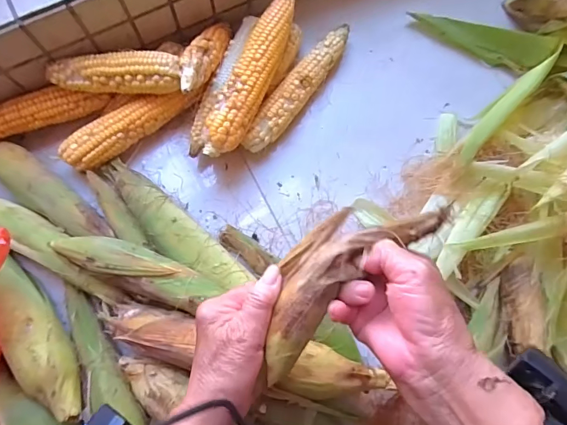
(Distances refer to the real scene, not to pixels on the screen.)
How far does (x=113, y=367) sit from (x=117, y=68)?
32.2 cm

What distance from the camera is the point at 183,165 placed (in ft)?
1.66

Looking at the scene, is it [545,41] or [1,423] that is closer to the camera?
[1,423]

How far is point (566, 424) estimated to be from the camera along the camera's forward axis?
0.23 meters

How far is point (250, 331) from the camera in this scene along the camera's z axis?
0.928ft

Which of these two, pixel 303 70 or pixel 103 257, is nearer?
pixel 103 257

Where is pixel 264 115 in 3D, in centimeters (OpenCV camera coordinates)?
(-2.3, -11.7, 48.0)

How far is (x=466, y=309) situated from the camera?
0.46 metres

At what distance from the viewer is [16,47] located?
419mm

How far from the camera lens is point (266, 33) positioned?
0.46 meters

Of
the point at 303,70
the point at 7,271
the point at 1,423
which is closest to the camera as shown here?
the point at 1,423

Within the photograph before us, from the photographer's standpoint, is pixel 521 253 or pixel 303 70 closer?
pixel 521 253

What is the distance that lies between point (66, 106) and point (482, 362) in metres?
0.50

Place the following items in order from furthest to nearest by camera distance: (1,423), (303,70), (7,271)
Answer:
(303,70) > (7,271) > (1,423)

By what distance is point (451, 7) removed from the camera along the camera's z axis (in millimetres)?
583

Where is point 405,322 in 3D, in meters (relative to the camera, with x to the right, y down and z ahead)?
(0.079, 0.071, 0.257)

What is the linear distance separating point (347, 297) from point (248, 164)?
0.882 ft

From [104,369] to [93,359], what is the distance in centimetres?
1.6

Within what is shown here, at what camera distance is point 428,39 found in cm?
55.7

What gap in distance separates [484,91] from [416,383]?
427 mm

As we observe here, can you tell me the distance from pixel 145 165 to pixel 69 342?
21.7cm

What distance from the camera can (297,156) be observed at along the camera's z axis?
0.51m

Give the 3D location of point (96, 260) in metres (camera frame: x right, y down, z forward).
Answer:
(-0.188, 0.048, 0.399)
